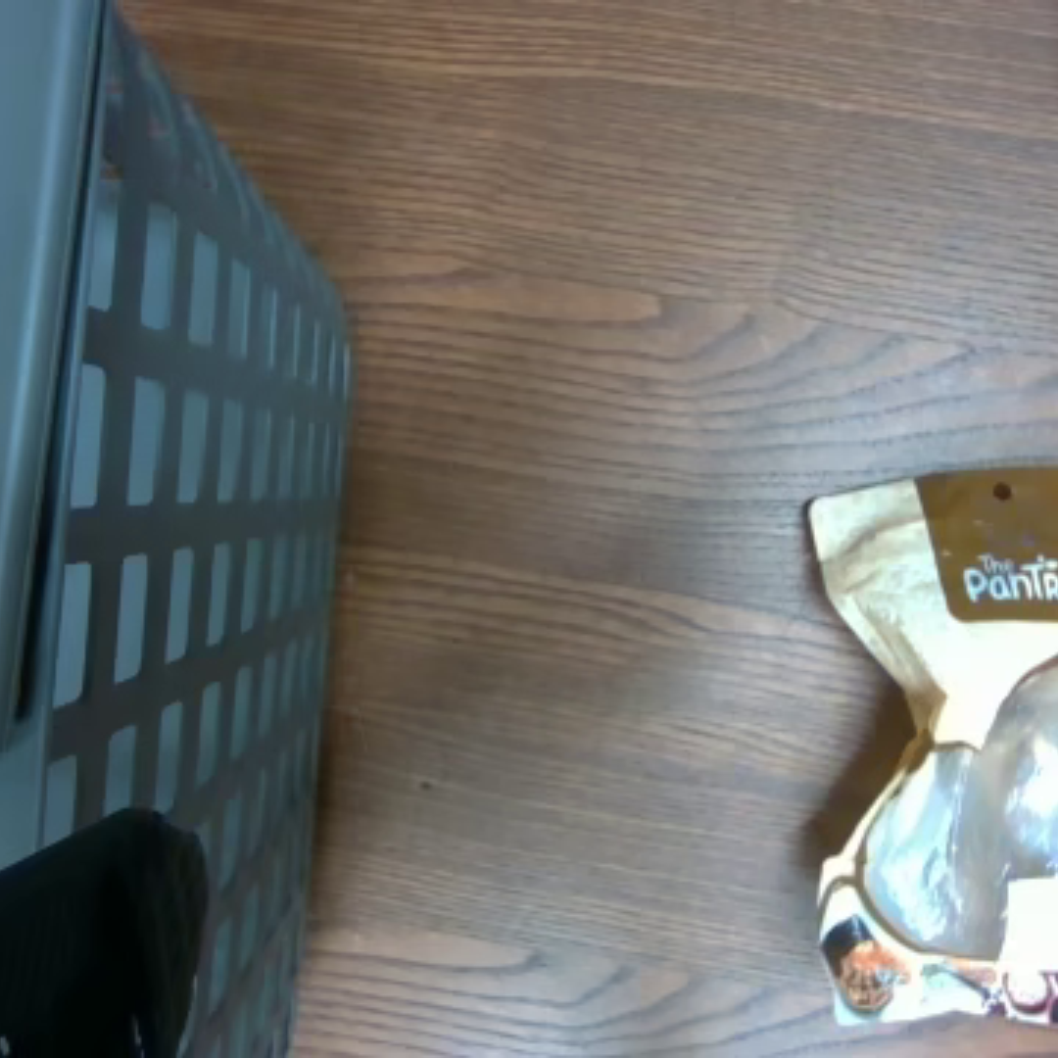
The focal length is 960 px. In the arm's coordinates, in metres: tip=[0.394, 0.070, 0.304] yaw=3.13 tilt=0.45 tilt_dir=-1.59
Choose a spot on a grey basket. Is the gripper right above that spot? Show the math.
Grey basket: at (24, 342)
Going straight down, the gripper lands at: (641, 605)
Gap right in the image ≈ -0.082 m
Gap up in the image ≈ 0.058 m
Image right, in the arm's axes = (cos(yaw), sin(yaw)) = (cos(3.13), sin(3.13)) = (-1.000, 0.012)
Image up, in the arm's axes = (-sin(yaw), cos(yaw)) = (-0.012, -1.000)
Move = gap right * image right + gap up * image up = -0.082 * (-1.000, 0.012) + 0.058 * (-0.012, -1.000) = (0.081, -0.059) m
New position = tip + move = (0.394, 0.070) + (0.081, -0.059) = (0.475, 0.011) m
Length of the move = sqrt(0.081^2 + (-0.059)^2) = 0.100 m
Lined up (within 0.02 m)? 0.100 >= 0.02, so no
